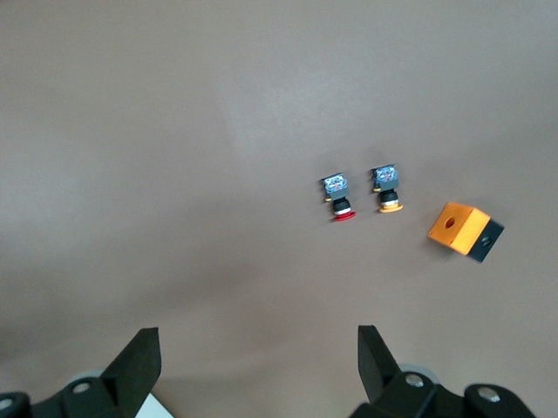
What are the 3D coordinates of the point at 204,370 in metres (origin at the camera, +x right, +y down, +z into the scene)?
(-0.141, 0.295, 0.617)

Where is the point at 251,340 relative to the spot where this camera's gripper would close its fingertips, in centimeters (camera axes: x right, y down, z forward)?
(-4.3, 17.8, 45.2)

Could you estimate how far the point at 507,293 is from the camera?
646 millimetres

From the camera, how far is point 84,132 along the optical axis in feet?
1.750

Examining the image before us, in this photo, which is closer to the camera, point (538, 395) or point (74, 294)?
point (74, 294)

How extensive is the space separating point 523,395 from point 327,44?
2.585ft

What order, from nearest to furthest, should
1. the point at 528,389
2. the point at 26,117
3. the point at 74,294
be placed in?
1. the point at 26,117
2. the point at 74,294
3. the point at 528,389

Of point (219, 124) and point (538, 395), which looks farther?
point (538, 395)

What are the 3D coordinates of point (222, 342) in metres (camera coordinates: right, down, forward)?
(-0.106, 0.241, 0.612)

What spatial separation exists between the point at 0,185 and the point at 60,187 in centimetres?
9.2

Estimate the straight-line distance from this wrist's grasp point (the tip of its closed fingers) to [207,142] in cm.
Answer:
43.8

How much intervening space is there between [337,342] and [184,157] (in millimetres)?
436

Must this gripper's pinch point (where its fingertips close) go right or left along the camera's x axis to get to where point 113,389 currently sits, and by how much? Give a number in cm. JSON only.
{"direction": "left", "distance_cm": 4.5}

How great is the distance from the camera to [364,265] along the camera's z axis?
24.05 inches

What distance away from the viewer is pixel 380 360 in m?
0.119

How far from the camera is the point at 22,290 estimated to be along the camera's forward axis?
566mm

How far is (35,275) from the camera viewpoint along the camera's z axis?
56.4 cm

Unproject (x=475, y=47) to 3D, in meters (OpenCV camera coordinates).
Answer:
(0.328, -0.275, 0.563)

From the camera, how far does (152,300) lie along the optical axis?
58.8cm

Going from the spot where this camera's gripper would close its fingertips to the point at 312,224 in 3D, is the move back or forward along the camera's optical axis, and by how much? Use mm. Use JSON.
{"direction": "forward", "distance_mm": 426}

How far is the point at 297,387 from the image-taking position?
64.0 cm

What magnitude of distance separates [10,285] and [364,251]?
61.0 centimetres

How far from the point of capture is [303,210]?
585 millimetres

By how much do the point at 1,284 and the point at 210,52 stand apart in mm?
519

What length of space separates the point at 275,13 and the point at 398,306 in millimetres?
550

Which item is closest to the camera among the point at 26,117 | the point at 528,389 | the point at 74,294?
the point at 26,117

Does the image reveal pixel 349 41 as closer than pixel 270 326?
Yes
